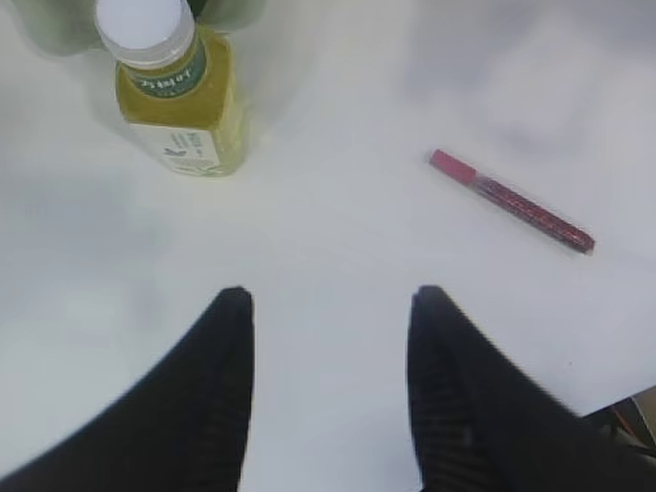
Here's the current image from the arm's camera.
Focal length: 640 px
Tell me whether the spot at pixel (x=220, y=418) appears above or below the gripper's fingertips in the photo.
below
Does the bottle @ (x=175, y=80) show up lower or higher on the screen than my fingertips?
higher
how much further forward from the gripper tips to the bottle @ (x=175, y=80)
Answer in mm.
206
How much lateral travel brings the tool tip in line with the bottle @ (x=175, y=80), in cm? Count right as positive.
-7.4
